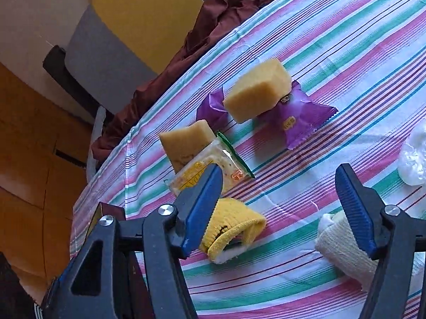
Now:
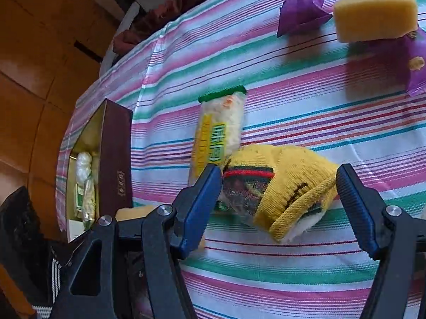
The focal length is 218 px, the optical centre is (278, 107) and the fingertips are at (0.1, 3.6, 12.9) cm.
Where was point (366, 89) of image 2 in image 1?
[266, 152]
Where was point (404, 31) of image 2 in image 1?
[275, 101]
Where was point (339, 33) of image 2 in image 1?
[235, 119]
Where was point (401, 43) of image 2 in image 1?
[277, 110]
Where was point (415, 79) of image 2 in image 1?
[291, 135]
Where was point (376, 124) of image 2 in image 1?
[279, 175]
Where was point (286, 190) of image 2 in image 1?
[215, 229]
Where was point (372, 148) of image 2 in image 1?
[281, 193]
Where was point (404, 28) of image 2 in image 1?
[273, 99]
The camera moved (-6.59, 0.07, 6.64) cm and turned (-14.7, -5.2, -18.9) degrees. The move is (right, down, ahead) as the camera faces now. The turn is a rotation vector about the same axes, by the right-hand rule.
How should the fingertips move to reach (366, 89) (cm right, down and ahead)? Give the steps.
Same point in image 1: (266, 152)
Lens distortion: small
Without the rotation = (266, 152) rotated by (14.7, 5.2, 18.9) degrees = (281, 93)
Shift in x = 281 − 366 = -85 px
Pixels from centre = 281 − 278 = 3 px
Depth = (focal length × move right − pixels from centre × move ahead) / shift = (218 × (-6.59) − 3 × 6.64) / (-85) = (-1436.62 − 19.92) / (-85) = -1456.54 / (-85) = 17.1 cm
Right of the camera ≈ 7.4 cm
Down from the camera ≈ -1.6 cm
From the fingertips = (right, down, depth) − fingertips = (7.4, -1.6, 17.1) − (0.1, 3.6, 12.9) = (7.3, -5.2, 4.2) cm
Would closing now pinch that exact spot? no
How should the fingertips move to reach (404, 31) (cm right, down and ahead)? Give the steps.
Same point in image 1: (275, 101)
Lens distortion: too large to triangulate
Estimated depth ≈ 13.0 cm
Right of the camera ≈ 9.1 cm
Down from the camera ≈ -5.5 cm
From the fingertips = (right, down, depth) − fingertips = (9.1, -5.5, 13.0) − (0.1, 3.6, 12.9) = (9.0, -9.1, 0.1) cm
Would closing now pinch that exact spot? no
